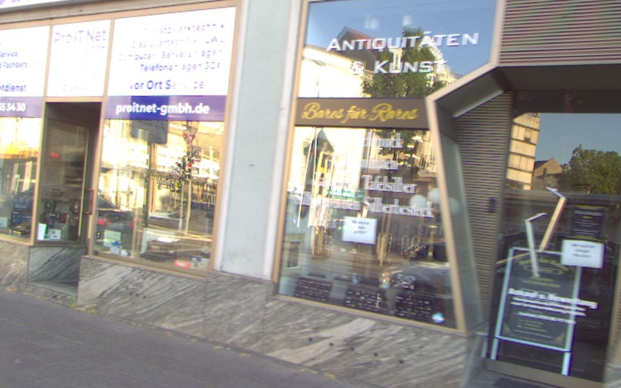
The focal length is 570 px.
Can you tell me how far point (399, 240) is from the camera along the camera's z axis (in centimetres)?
832

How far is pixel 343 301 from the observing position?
5.85 m

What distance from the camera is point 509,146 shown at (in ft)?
17.3

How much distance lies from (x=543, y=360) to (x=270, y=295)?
296 centimetres

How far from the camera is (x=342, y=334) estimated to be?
16.0 feet

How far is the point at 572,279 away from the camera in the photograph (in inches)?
207

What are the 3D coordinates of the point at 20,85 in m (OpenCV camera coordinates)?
(-3.71, -1.33, 7.31)

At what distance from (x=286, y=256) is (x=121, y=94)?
105 inches

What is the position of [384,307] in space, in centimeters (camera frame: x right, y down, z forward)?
(69, 102, 531)

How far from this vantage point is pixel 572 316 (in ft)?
16.9

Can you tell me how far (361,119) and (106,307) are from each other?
3.47 m

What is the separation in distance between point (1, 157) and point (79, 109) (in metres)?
1.94

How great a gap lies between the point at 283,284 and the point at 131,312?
1.77 metres

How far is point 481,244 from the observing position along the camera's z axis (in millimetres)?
5217

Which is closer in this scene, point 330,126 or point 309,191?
point 330,126

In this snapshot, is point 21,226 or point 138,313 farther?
point 21,226

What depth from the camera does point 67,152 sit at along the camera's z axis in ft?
32.0

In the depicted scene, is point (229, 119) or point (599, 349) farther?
point (599, 349)

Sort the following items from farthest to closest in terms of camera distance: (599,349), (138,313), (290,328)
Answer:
(599,349)
(138,313)
(290,328)

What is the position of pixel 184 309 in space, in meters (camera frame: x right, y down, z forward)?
(-1.26, 1.12, 5.67)

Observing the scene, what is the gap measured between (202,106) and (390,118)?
202 cm

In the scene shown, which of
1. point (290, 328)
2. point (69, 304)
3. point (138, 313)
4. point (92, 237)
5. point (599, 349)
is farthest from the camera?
point (92, 237)

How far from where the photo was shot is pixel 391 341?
467 cm
